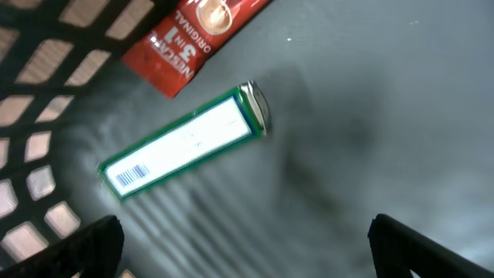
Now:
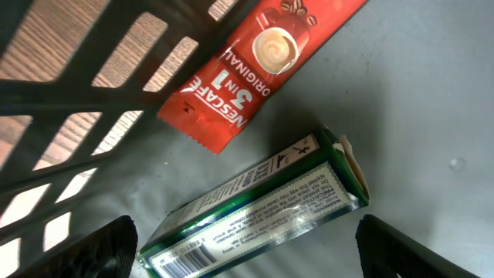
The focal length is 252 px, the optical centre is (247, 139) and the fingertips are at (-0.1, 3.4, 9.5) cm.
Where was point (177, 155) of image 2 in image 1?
[140, 99]
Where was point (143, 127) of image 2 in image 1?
[111, 70]
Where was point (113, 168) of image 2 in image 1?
[86, 102]
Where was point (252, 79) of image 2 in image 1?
[195, 36]
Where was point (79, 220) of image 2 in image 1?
[57, 143]
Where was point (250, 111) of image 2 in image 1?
[195, 64]
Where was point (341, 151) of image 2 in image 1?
[245, 91]
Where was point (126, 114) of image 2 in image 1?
[94, 53]
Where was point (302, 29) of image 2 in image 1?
[235, 1]
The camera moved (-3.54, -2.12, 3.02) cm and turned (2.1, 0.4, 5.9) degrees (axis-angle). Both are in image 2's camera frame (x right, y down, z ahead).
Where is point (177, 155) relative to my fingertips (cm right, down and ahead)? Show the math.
Same point in image 1: (140, 99)
Lens distortion: small
Corrected for the turn = (140, 99) rotated by (-2.1, -0.4, -5.9) degrees = (135, 120)
Parallax in x = 135 − 177 = -42 px
Pixels from centre = 135 − 247 = -112 px
Depth = (focal length × move right − pixels from centre × move ahead) / parallax = (252 × (-3.54) − (-112) × 3.02) / (-42) = (-892.08 − (-338.24)) / (-42) = -553.84 / (-42) = 13.2 cm
Right of the camera = (x − centre x) × depth / focal length = (177 − 247) × 13.2 / 252 = -3.7 cm
Down from the camera = (y − centre y) × depth / focal length = (155 − 139) × 13.2 / 252 = 0.8 cm
Offset = (right, down, depth) − fingertips = (-3.7, 0.8, 13.2) − (-0.1, 3.4, 9.5) = (-3.6, -2.6, 3.7) cm
If I closed now, would that point be between the fingertips? no
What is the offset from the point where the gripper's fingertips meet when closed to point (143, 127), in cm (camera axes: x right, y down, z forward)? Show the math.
Same point in image 1: (111, 70)
Lens distortion: small
Corrected for the turn = (111, 70) rotated by (-2.1, -0.4, -5.9) degrees = (104, 94)
Parallax in x = 104 − 143 = -39 px
Pixels from centre = 104 − 247 = -143 px
Depth = (focal length × move right − pixels from centre × move ahead) / parallax = (252 × (-3.54) − (-143) × 3.02) / (-39) = (-892.08 − (-431.86)) / (-39) = -460.22 / (-39) = 11.8 cm
Right of the camera = (x − centre x) × depth / focal length = (143 − 247) × 11.8 / 252 = -4.9 cm
Down from the camera = (y − centre y) × depth / focal length = (127 − 139) × 11.8 / 252 = -0.6 cm
Offset = (right, down, depth) − fingertips = (-4.9, -0.6, 11.8) − (-0.1, 3.4, 9.5) = (-4.8, -4.0, 2.3) cm
If I closed now, would that point be between the fingertips? no
